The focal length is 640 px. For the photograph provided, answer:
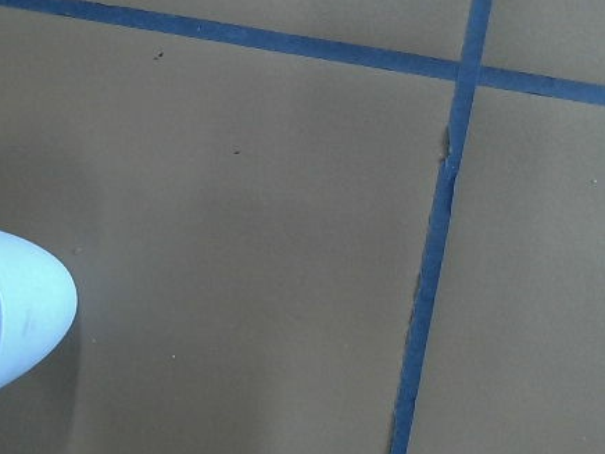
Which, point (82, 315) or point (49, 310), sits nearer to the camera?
point (49, 310)

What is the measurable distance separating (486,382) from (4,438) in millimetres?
254

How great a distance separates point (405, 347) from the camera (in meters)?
0.329

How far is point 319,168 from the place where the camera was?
0.333m

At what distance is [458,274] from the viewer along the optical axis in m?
0.330

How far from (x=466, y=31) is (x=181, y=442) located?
0.259 metres

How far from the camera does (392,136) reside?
0.333 metres

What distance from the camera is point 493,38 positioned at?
334 millimetres

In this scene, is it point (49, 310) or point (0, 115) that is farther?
point (0, 115)

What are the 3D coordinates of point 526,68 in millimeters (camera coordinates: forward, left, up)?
(333, -114, 80)

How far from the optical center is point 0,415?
33.3cm

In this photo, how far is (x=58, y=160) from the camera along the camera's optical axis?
33.7cm

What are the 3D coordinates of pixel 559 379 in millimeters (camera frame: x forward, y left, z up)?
(327, -131, -78)

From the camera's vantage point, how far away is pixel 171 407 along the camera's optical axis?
331 millimetres

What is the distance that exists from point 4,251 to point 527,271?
24.6 centimetres

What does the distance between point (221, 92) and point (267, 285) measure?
10.3cm

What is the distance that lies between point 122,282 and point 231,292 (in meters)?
0.057

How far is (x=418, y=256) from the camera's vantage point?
331 millimetres

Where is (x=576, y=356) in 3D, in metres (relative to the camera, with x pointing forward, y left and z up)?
(0.327, -0.139, -0.066)

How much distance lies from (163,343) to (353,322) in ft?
0.328

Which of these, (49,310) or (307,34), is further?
(307,34)
